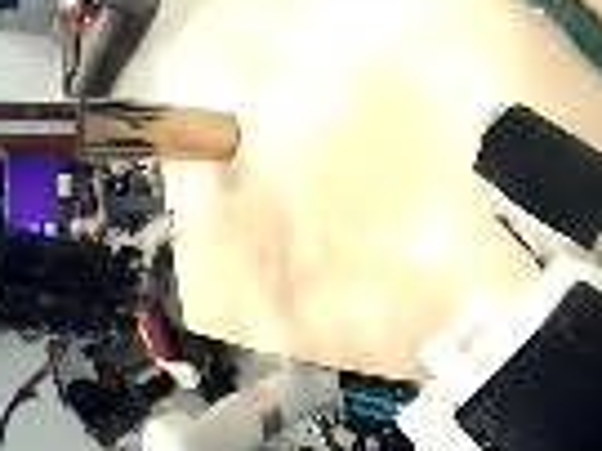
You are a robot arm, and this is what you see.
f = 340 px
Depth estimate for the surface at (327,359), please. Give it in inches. 20.9 inches.
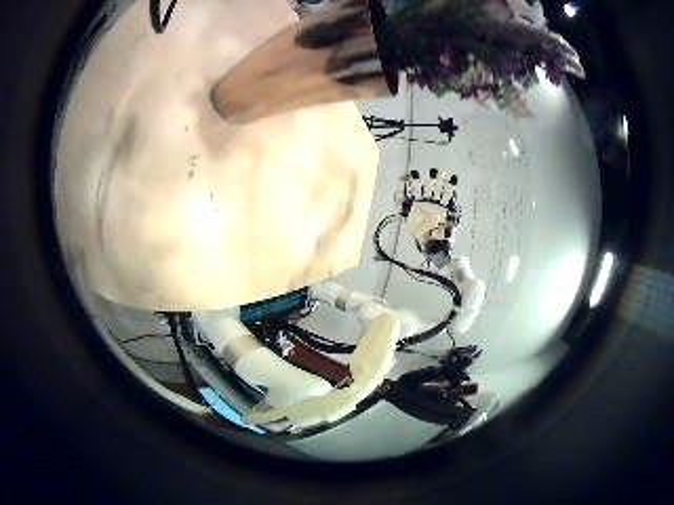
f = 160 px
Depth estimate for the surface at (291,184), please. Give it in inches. 15.9 inches.
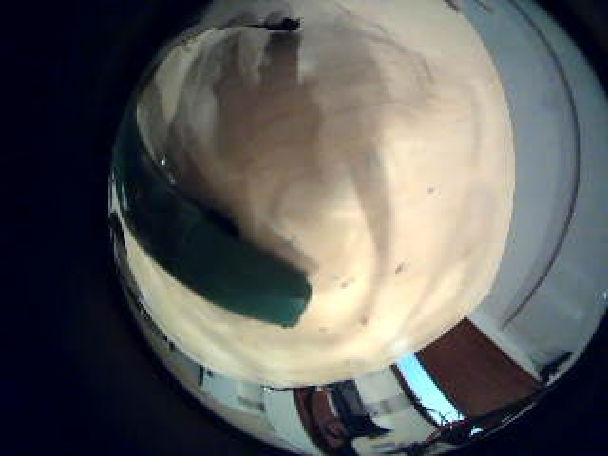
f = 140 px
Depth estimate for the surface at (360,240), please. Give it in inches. 3.2 inches.
